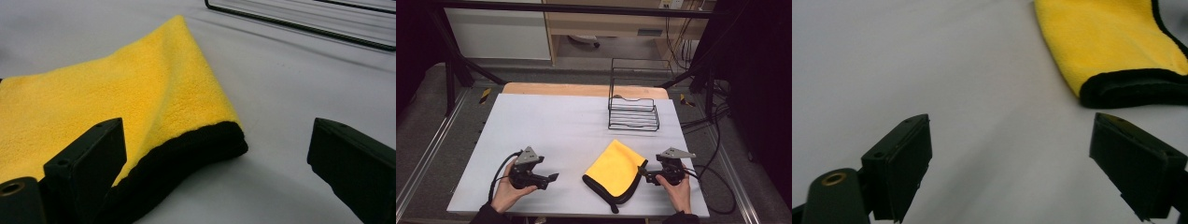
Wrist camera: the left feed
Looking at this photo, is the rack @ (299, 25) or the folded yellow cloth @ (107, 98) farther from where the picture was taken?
the rack
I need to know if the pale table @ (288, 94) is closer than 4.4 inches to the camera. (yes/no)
no
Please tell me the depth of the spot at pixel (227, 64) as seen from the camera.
Looks like 19.4 centimetres.
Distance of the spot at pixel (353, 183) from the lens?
7.1 centimetres, roughly.
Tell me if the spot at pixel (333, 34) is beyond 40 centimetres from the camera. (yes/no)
no
